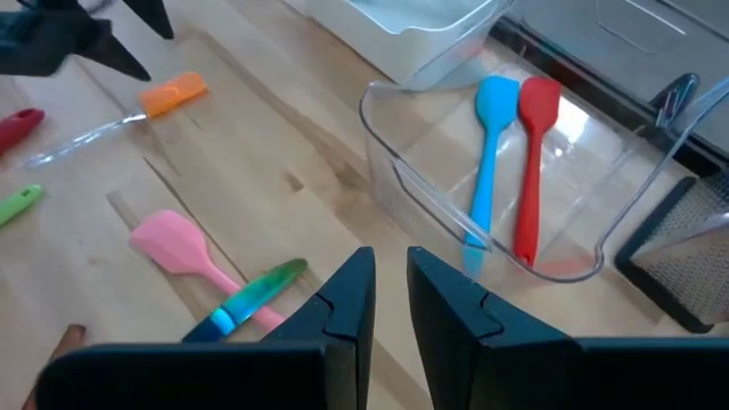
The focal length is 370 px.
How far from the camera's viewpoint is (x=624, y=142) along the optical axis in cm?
35.4

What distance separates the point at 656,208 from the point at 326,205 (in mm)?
289

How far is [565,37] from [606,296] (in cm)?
25.2

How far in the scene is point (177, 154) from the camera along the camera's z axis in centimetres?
33.5

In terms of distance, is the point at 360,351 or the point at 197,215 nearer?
the point at 360,351

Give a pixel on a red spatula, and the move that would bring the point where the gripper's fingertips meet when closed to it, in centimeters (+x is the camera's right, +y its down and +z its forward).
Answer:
[532,160], offset (14.3, -5.7, 22.5)

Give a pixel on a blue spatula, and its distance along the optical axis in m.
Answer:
[490,148], 0.338 m

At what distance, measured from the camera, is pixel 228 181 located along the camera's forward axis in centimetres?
32.4

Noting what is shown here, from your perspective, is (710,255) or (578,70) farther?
(578,70)

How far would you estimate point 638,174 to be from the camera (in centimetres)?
33.9

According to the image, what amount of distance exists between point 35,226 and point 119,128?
0.350 ft

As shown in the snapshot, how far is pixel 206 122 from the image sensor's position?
13.80 inches

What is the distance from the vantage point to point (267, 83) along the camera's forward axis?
373 millimetres

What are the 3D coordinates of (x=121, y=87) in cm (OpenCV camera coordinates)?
(-23.9, -11.4, 36.6)

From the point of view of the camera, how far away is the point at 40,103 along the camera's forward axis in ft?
1.163

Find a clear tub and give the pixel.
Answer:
(592, 171)

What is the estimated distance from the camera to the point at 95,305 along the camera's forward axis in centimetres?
27.6

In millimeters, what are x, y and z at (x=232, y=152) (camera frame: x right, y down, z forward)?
(-118, -46, 338)

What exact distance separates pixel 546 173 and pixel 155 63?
400 mm

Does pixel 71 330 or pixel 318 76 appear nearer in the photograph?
pixel 71 330
